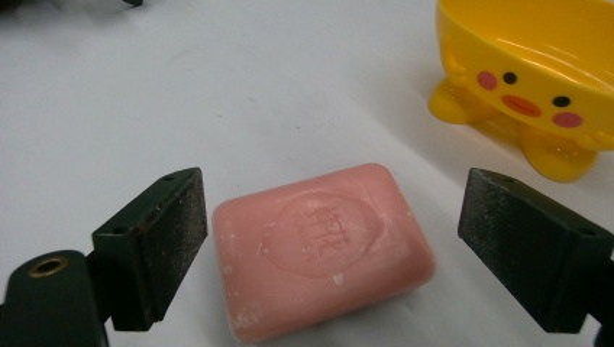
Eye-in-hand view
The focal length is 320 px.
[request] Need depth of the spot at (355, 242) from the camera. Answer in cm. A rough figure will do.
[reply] 11 cm
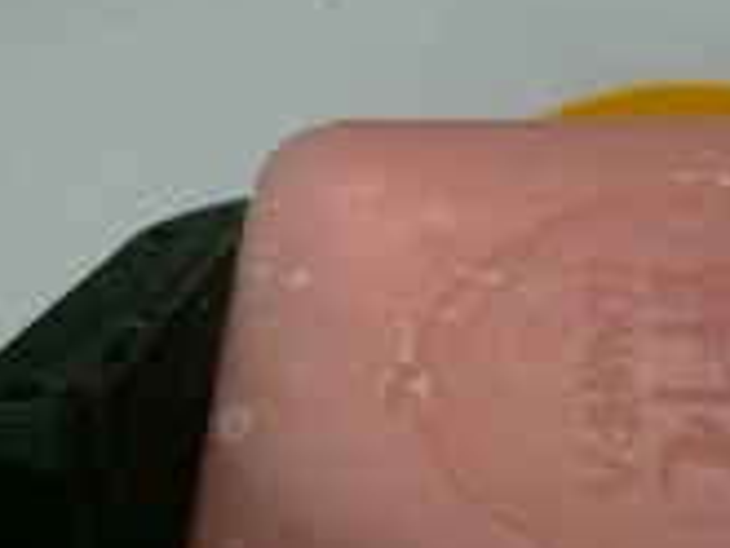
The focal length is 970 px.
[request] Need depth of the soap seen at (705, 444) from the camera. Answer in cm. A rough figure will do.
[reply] 7 cm
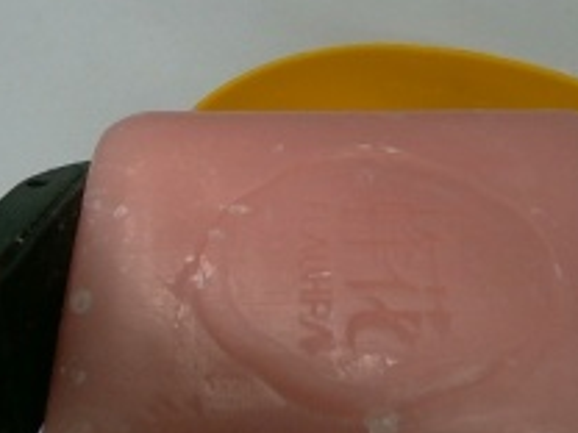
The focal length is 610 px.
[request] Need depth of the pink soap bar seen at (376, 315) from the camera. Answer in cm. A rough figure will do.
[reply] 7 cm
